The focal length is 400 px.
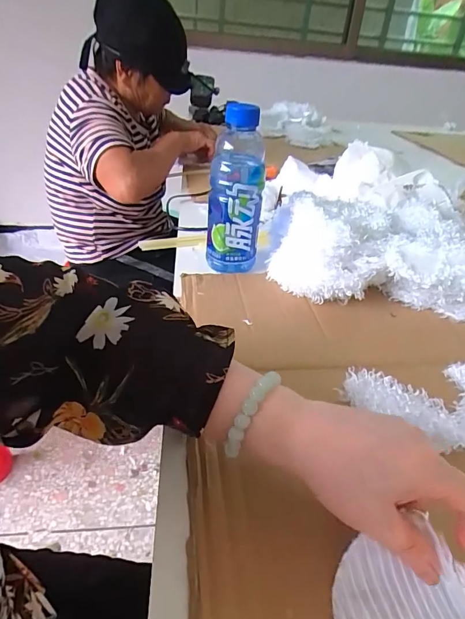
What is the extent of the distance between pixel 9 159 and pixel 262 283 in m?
1.112

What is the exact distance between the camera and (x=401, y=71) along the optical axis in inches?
88.50

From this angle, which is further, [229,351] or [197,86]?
[197,86]

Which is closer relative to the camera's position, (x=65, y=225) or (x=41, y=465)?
(x=65, y=225)

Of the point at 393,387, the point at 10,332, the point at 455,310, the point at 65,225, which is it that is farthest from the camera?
the point at 65,225

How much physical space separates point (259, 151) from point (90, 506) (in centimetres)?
101.0

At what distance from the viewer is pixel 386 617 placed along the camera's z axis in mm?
226

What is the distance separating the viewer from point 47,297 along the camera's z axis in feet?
0.807

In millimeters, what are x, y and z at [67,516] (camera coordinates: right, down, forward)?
(-435, 544, 1047)

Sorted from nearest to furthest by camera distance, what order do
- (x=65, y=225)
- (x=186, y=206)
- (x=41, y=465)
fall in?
1. (x=186, y=206)
2. (x=65, y=225)
3. (x=41, y=465)

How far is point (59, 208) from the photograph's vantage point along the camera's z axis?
1003 mm

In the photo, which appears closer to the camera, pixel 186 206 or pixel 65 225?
pixel 186 206

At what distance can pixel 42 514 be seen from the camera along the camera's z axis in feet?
3.422

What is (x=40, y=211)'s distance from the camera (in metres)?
1.040

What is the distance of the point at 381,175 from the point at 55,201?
0.770 metres

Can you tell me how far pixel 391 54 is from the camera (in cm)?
236.4

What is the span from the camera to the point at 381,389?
1.177 ft

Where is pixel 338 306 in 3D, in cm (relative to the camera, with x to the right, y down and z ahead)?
(13.5, -0.4, 50.8)

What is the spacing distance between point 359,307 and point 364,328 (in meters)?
0.027

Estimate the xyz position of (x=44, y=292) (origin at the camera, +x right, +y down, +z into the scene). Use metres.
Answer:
(-0.116, -0.011, 0.247)

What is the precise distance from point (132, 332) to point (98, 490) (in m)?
1.018

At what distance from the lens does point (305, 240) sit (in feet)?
1.664

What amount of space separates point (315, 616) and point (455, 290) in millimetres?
384
